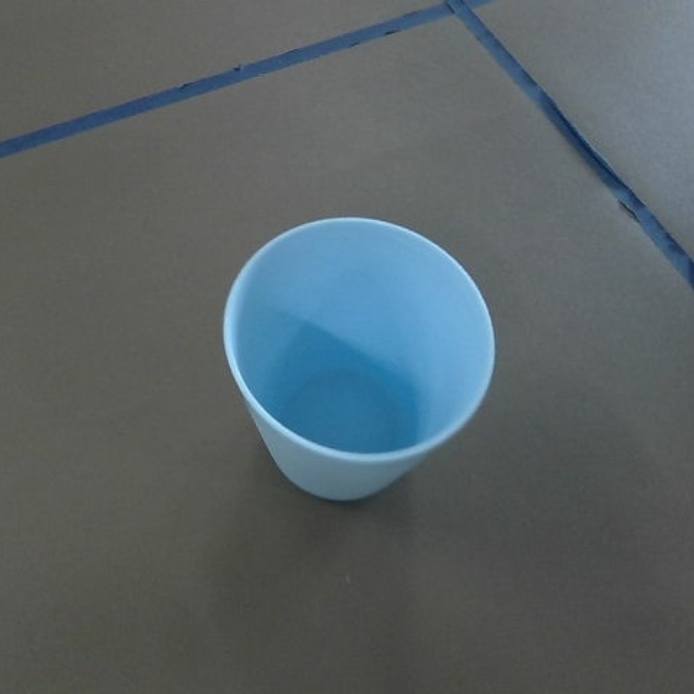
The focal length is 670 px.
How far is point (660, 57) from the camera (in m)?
0.39
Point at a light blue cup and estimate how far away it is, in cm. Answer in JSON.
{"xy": [359, 328], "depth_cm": 24.1}
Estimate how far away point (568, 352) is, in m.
0.30
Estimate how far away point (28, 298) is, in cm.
28.4
